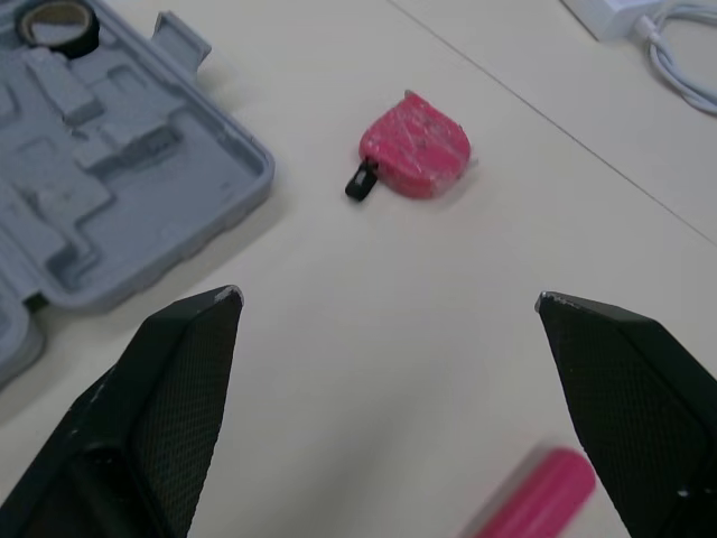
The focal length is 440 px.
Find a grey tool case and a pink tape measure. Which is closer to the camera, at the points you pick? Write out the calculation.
Grey tool case: pixel (126, 170), depth ≈ 22.2 cm
Pink tape measure: pixel (415, 148), depth ≈ 24.4 cm
Comparison: 22.2 < 24.4
Answer: grey tool case
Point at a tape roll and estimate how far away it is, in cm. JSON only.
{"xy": [63, 27], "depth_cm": 25.4}
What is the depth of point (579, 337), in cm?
8.4
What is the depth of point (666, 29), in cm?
35.8
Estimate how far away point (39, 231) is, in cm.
19.3
